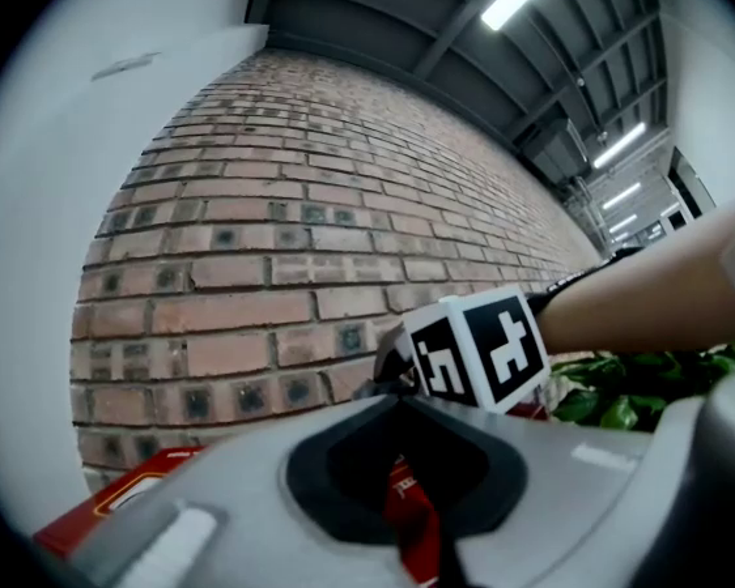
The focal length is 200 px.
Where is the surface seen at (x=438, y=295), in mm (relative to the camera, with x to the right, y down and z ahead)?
(149, 4, 394)

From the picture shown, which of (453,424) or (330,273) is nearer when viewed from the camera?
(453,424)

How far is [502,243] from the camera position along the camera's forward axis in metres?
0.611

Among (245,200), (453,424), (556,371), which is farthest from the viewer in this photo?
(556,371)

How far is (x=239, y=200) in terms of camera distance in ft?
1.022

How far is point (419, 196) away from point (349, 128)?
13.09 inches

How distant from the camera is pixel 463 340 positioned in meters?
0.084

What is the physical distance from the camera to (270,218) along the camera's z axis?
32.1 centimetres

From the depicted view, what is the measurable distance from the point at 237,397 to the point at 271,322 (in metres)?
0.110

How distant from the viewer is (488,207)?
0.682 meters

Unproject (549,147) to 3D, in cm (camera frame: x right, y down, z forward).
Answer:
(217.2, -186.1, 148.4)

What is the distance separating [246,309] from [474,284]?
18.96 inches

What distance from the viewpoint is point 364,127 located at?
0.569 m

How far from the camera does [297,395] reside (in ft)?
0.791

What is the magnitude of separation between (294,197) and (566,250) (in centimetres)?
199.3

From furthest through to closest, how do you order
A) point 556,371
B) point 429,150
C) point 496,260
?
1. point 429,150
2. point 496,260
3. point 556,371

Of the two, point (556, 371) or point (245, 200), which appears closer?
point (245, 200)

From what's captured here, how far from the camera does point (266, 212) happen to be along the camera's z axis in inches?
12.67

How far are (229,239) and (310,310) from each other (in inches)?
6.90

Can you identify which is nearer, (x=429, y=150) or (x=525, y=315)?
(x=525, y=315)

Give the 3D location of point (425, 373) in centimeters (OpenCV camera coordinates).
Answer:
(3.9, 5.4, 12.3)

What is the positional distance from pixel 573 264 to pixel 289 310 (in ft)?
6.568

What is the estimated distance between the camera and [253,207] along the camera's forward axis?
317 mm
